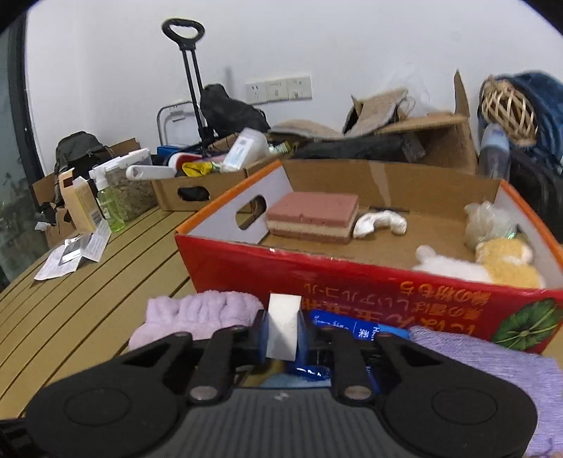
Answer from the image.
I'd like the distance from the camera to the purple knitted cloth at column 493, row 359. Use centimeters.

10.1

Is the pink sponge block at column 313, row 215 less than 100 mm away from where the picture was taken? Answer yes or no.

No.

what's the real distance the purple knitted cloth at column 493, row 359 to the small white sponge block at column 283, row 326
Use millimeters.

122

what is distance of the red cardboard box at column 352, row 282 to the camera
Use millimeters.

159

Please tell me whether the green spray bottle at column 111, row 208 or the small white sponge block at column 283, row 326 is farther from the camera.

green spray bottle

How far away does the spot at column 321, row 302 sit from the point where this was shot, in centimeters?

18.2

